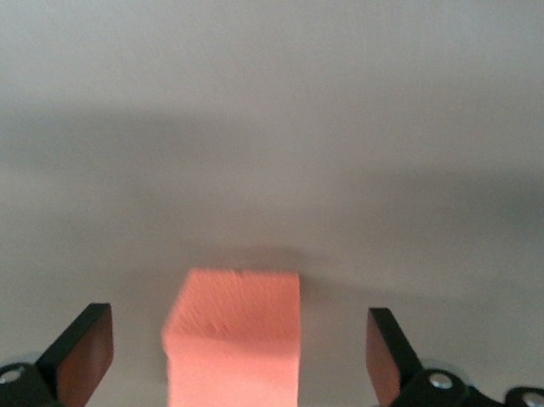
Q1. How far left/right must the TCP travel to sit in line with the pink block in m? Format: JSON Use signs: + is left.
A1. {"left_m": 0.005}

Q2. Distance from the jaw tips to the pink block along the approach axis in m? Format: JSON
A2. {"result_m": 0.029}

